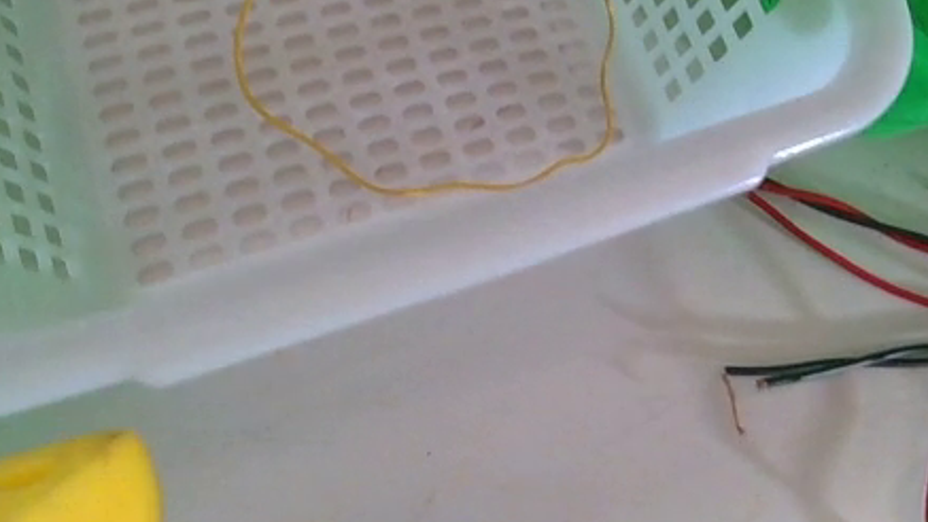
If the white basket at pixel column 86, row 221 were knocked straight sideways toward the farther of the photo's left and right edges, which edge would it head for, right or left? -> right
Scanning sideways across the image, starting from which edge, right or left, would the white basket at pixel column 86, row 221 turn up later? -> right
